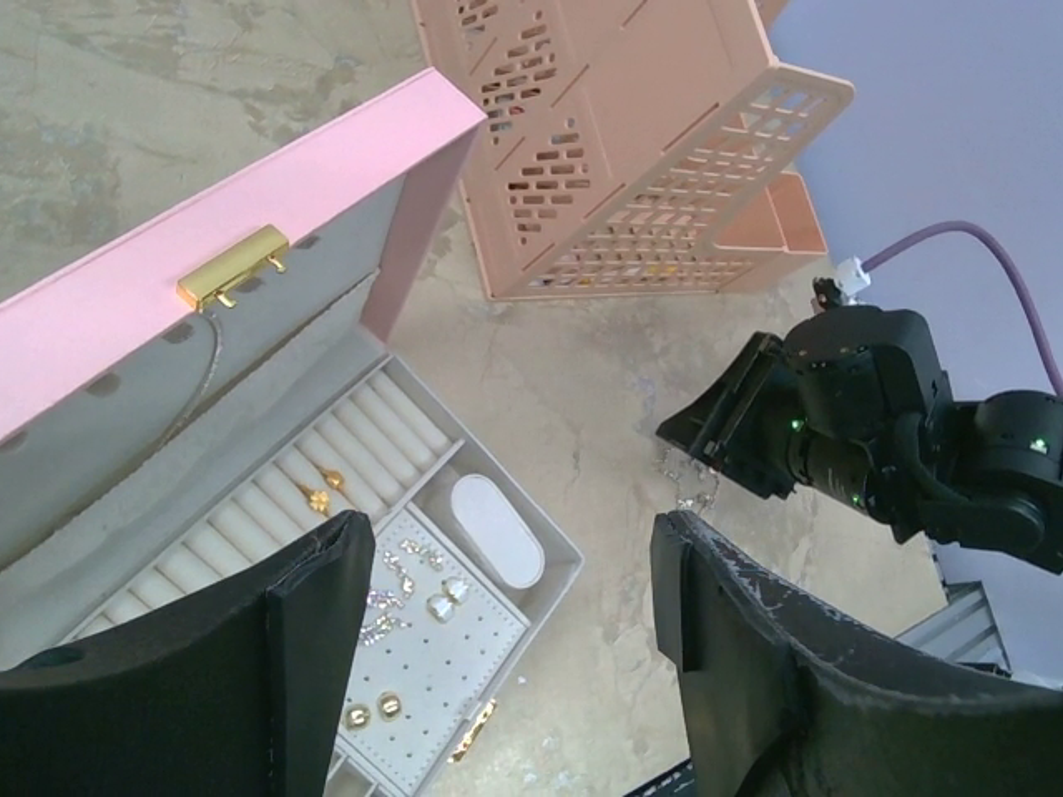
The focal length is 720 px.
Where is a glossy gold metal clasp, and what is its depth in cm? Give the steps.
Location: (208, 286)
Endpoints: (190, 303), (287, 240)
Apparent span = sqrt((287 - 190)**2 + (303 - 240)**2) = 116 px
Actual span ~ 3.1 cm
Depth = focal length * actual span / apparent span = 720 * 3.1 / 116 = 19.2 cm
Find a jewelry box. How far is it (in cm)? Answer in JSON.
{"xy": [135, 427], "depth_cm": 25.0}
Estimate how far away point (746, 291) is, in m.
0.713
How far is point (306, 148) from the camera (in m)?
0.215
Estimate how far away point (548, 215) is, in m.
0.481
